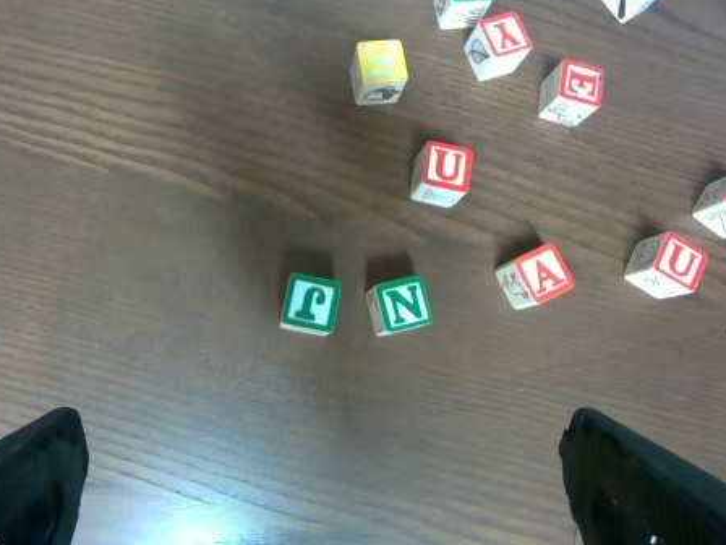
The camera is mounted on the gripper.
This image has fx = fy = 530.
Is the block at <533, 278> neither left of the centre nor in the exact middle of the photo?
Answer:
yes
If paint floods the photo upward from the bottom, does the yellow-topped cube at <378, 72> stay clear of it longer than the block at <533, 278>?
Answer:
yes
For an arm entering from the right edge of the camera's view, which of the block at <533, 278> or the yellow-topped cube at <378, 72> is first in line?
Answer:
the block
